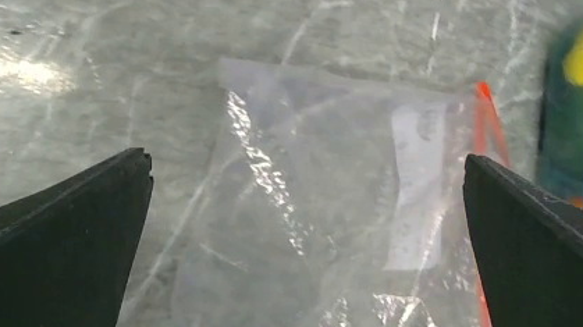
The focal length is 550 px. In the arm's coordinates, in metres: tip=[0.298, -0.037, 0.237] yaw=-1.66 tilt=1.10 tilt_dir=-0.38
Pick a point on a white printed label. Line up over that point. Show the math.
White printed label: pixel (418, 127)
Spot straight below the gripper: (141, 169)
Offset right in the picture ~ 0.217 m
Offset up in the picture ~ 0.040 m
Picture right, in the arm's axes = (cos(yaw), sin(yaw)) = (cos(-1.66), sin(-1.66)) = (-0.089, -0.996)
Picture up, in the arm's axes = (-sin(yaw), cos(yaw)) = (0.996, -0.089)
Move = offset right * picture right + offset up * picture up = 0.217 * (-0.089, -0.996) + 0.040 * (0.996, -0.089) = (0.021, -0.220) m
Goal = tip + move = (0.298, -0.037) + (0.021, -0.220) = (0.319, -0.257) m
Distance to move = sqrt(0.021**2 + (-0.220)**2) = 0.221 m
Already lined up (within 0.02 m)? 0.221 >= 0.02, so no
